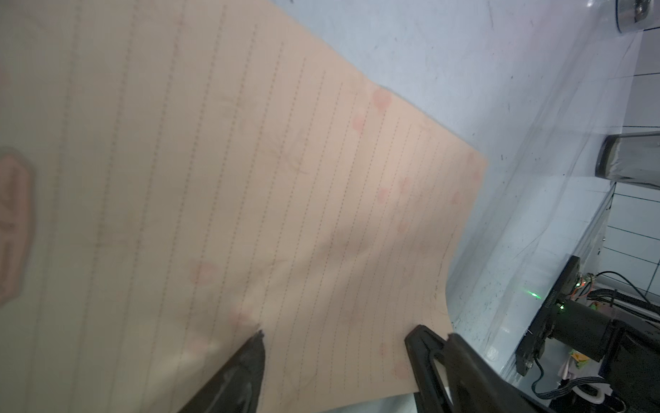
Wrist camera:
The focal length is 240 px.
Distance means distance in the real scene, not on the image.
(1) what is distance between pixel (132, 284) and pixel (348, 392)
Solution: 11.5cm
(2) Camera-to-pixel (348, 392) range?
Solution: 12.9cm
(3) Am I right that pixel (477, 338) is closer to the camera than pixel (282, 238), or not? Reply YES or NO.
Solution: NO
(4) Verify: pixel (303, 229) has smaller depth from the camera than pixel (200, 163). Reply YES or NO.
Solution: NO
